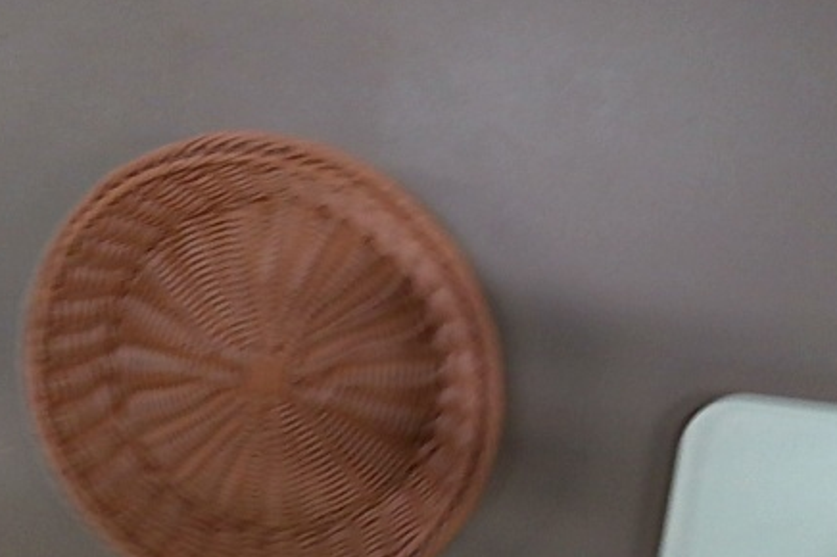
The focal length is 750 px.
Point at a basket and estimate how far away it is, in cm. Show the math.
Location: (265, 373)
Edge pixels: (88, 198), (440, 549)
Size in the image = √((440 − 88)² + (549 − 198)²) = 497 px
Physical size ≈ 29.0 cm
Distance from the camera = focal length × physical size ÷ size in the image = 750 × 29.0 ÷ 497 = 43.8 cm
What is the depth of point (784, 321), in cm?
44.1
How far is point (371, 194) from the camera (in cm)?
40.3
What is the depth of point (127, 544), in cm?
47.3
